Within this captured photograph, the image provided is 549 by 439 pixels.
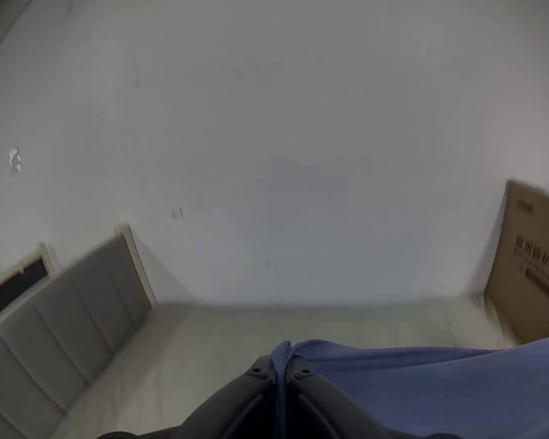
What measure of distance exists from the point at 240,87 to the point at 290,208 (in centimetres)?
43.3

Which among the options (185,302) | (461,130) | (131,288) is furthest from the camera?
(185,302)

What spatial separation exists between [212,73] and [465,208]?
0.976 m

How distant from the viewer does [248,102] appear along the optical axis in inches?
26.95

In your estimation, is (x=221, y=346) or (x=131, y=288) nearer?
(x=221, y=346)

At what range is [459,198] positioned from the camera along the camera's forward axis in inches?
25.24

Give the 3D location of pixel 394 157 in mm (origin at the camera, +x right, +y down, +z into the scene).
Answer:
(369, -206, 656)

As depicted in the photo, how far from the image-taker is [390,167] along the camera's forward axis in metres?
0.667

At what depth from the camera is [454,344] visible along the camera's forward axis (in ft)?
1.634

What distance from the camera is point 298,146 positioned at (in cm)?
70.1

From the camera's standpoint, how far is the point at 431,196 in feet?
2.172

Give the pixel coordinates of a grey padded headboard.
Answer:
(50, 333)

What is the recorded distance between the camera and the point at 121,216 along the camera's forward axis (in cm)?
88.1

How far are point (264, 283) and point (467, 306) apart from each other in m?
0.814

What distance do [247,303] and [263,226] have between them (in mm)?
333

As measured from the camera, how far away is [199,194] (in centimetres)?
79.7

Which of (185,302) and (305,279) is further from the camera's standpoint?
(185,302)

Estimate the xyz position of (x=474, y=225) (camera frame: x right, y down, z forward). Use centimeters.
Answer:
(73.5, -1.0, 65.0)
